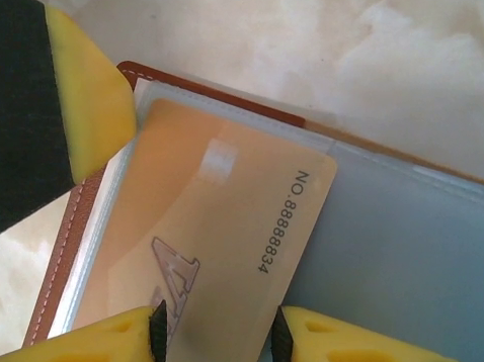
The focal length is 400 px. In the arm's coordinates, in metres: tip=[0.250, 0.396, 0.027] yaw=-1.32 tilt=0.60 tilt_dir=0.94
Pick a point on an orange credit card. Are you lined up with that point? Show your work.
Orange credit card: at (216, 212)
Going straight down, the gripper lands at: (227, 317)
Error right in the picture ≈ -0.003 m
Error up in the picture ≈ 0.026 m
Picture right, in the arm's axes = (cos(yaw), sin(yaw)) = (cos(-1.32), sin(-1.32)) = (0.248, -0.969)
Picture up, in the arm's axes = (-sin(yaw), cos(yaw)) = (0.969, 0.248)
Move = error right · picture right + error up · picture up = -0.003 · (0.248, -0.969) + 0.026 · (0.969, 0.248) = (0.024, 0.009) m
Goal = tip + move = (0.250, 0.396) + (0.024, 0.009) = (0.274, 0.405) m
Length of the move = √(0.024² + 0.009²) = 0.026 m
Lined up (within 0.02 m)? 0.026 ≥ 0.02, so no
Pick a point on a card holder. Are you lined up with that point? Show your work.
Card holder: at (398, 272)
Going straight down, the gripper lands at: (227, 317)
Error right in the picture ≈ 0.039 m
Error up in the picture ≈ 0.013 m
Picture right, in the arm's axes = (cos(yaw), sin(yaw)) = (cos(-1.32), sin(-1.32)) = (0.248, -0.969)
Picture up, in the arm's axes = (-sin(yaw), cos(yaw)) = (0.969, 0.248)
Move = error right · picture right + error up · picture up = 0.039 · (0.248, -0.969) + 0.013 · (0.969, 0.248) = (0.022, -0.035) m
Goal = tip + move = (0.250, 0.396) + (0.022, -0.035) = (0.272, 0.361) m
Length of the move = √(0.022² + (-0.035)²) = 0.041 m
Lined up (within 0.02 m)? 0.041 ≥ 0.02, so no
